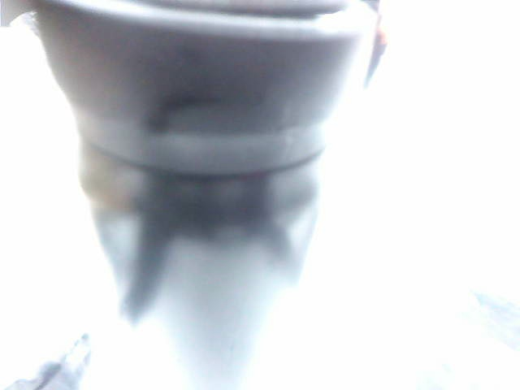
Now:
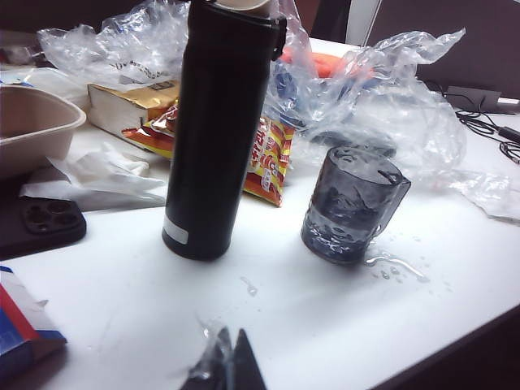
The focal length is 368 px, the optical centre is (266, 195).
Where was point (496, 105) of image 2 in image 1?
out of view
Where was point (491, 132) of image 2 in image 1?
out of view
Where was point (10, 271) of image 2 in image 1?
out of view
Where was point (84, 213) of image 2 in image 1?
out of view
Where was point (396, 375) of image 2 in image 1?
out of view
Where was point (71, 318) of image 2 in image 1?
out of view
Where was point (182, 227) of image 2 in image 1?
out of view
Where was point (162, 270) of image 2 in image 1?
out of view
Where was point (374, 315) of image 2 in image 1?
out of view
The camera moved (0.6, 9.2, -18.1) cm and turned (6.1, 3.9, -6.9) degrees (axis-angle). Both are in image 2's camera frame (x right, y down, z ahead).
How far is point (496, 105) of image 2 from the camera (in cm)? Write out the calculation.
Match in image 1: out of view, so can't triangulate
Estimated depth ≈ 140.8 cm
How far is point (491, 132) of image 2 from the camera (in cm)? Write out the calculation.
Match in image 1: out of view, so can't triangulate
Estimated depth ≈ 105.7 cm
